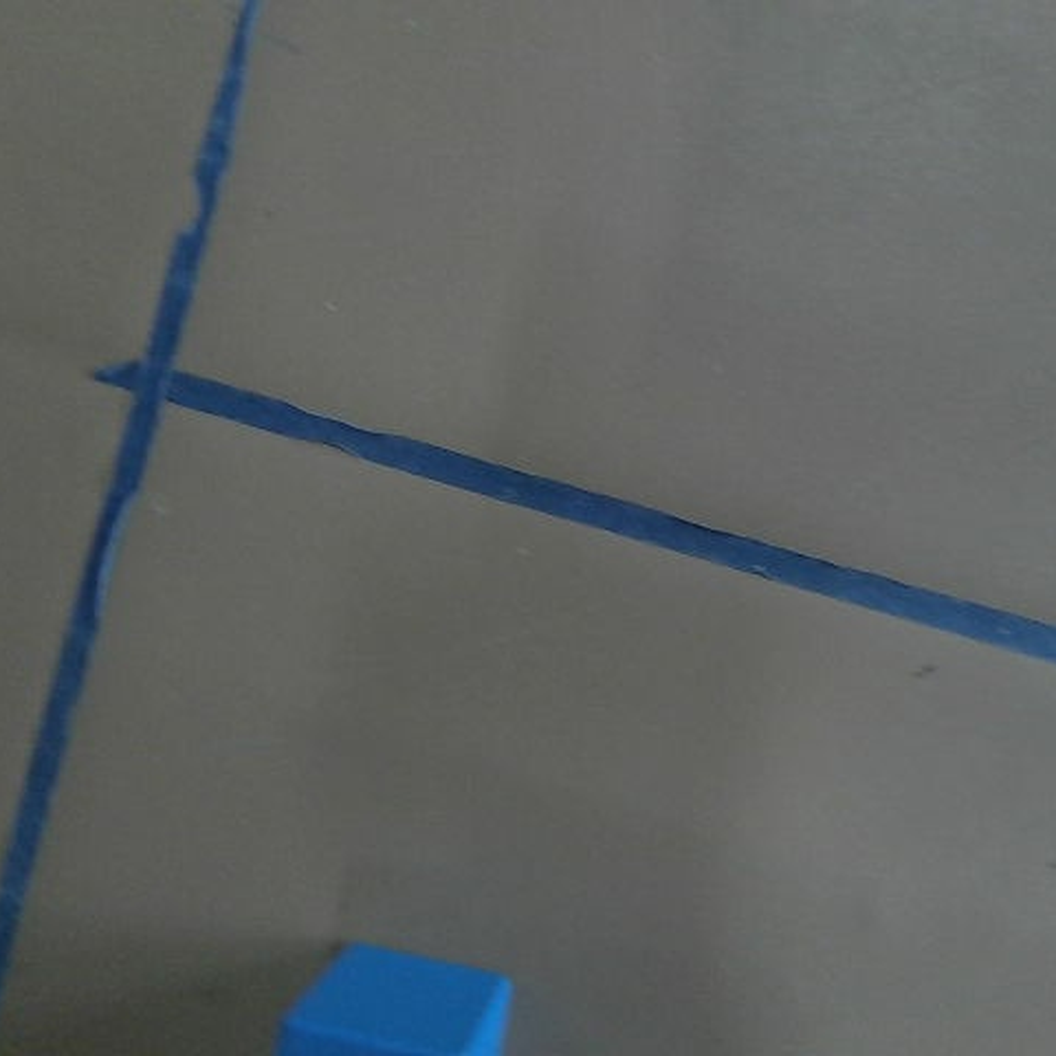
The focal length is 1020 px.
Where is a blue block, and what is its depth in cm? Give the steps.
Location: (381, 1002)
Edge pixels: (300, 999), (509, 999)
Span in pixels = 509 - 300 = 209 px
Real span ≈ 5.7 cm
Distance = focal length · real span / span in pixels = 1020 · 5.7 / 209 = 27.8 cm
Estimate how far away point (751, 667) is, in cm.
29.6
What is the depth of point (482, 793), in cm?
30.1
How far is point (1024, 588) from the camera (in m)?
0.292
